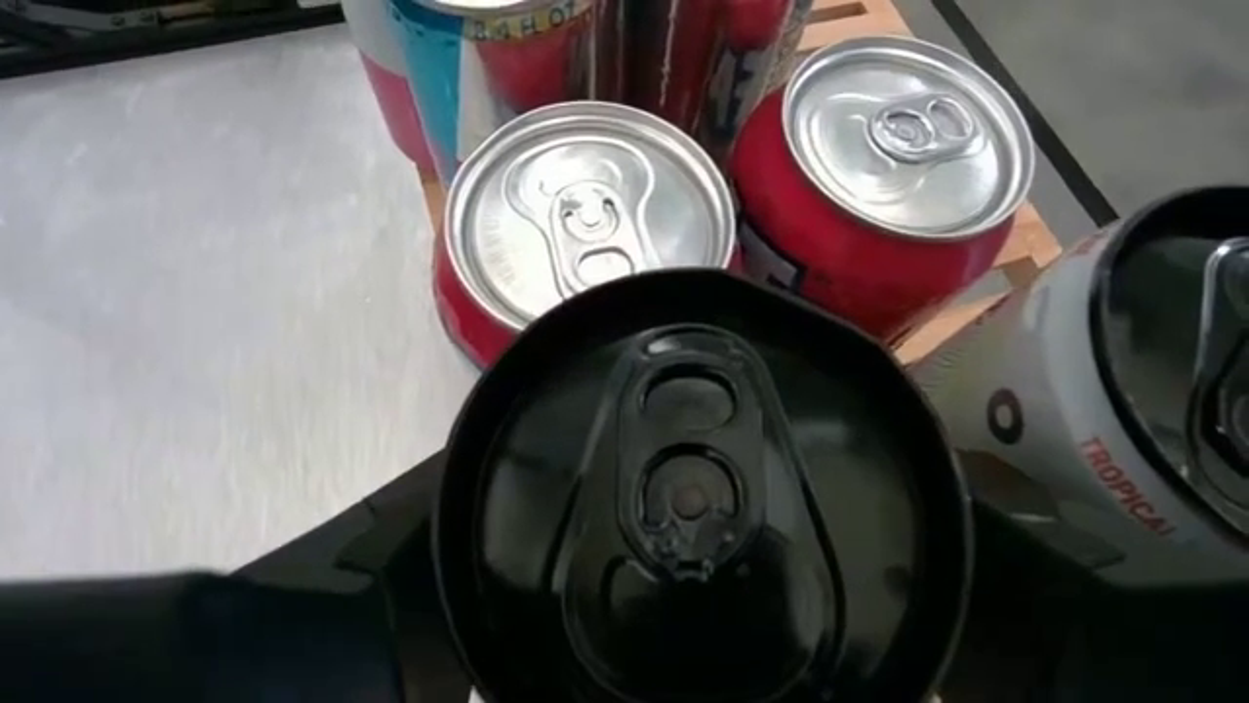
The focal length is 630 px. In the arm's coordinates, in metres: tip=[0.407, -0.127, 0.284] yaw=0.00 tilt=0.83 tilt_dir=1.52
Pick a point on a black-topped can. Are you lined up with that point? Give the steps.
Black-topped can: pixel (699, 489)
Going straight down, the gripper lands at: (684, 458)
Offset right in the picture: about -0.004 m
Offset up in the picture: about -0.014 m
Picture right, in the arm's axes = (cos(yaw), sin(yaw)) = (cos(0.00), sin(0.00)) = (1.000, 0.000)
Picture up, in the arm's axes = (-sin(yaw), cos(yaw)) = (0.000, 1.000)
Move = offset right * picture right + offset up * picture up = -0.004 * (1.000, 0.000) + (-0.014) * (0.000, 1.000) = (-0.004, -0.014) m
New position = tip + move = (0.407, -0.127) + (-0.004, -0.014) = (0.403, -0.141) m
Distance to move = sqrt((-0.004)^2 + (-0.014)^2) = 0.015 m
Lined up (within 0.02 m)? 0.015 < 0.02, so yes
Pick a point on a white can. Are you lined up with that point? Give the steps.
White can: pixel (1152, 411)
Going straight down, the gripper lands at: (684, 458)
Offset right in the picture: about 0.055 m
Offset up in the picture: about -0.003 m
Picture right, in the arm's axes = (cos(yaw), sin(yaw)) = (cos(0.00), sin(0.00)) = (1.000, 0.000)
Picture up, in the arm's axes = (-sin(yaw), cos(yaw)) = (0.000, 1.000)
Move = offset right * picture right + offset up * picture up = 0.055 * (1.000, 0.000) + (-0.003) * (0.000, 1.000) = (0.055, -0.003) m
New position = tip + move = (0.407, -0.127) + (0.055, -0.003) = (0.462, -0.130) m
Distance to move = sqrt(0.055^2 + (-0.003)^2) = 0.055 m
Lined up (within 0.02 m)? 0.055 >= 0.02, so no
